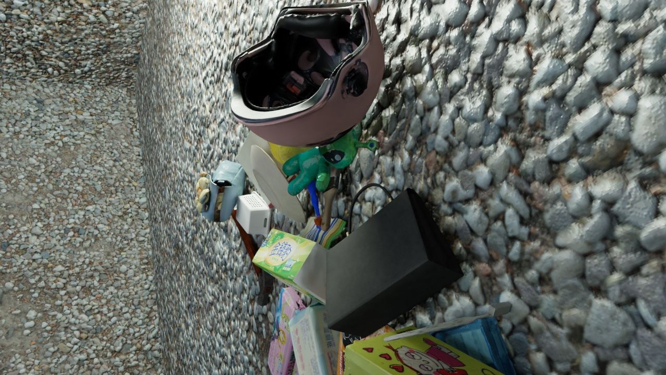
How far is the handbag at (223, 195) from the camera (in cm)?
124.0
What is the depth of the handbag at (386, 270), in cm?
67.1
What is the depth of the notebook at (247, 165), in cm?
105.4
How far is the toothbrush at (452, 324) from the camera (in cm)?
48.1
